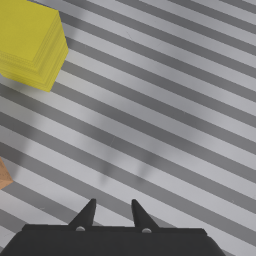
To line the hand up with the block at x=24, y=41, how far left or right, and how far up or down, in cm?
7.0 left and 12.5 up
